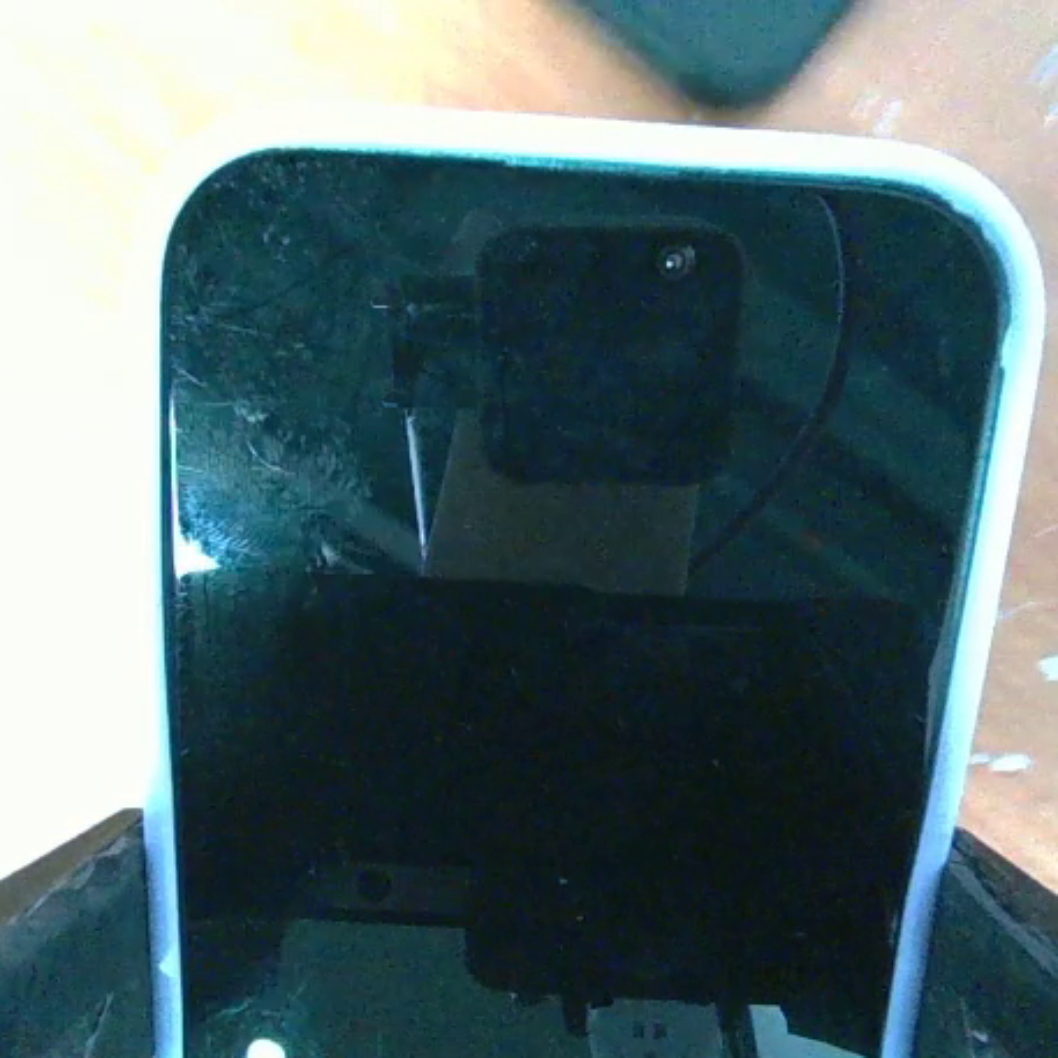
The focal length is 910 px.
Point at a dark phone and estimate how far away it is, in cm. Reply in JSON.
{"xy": [610, 325], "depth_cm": 7.3}
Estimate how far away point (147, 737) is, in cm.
8.1
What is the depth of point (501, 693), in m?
0.081
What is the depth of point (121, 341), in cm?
14.0
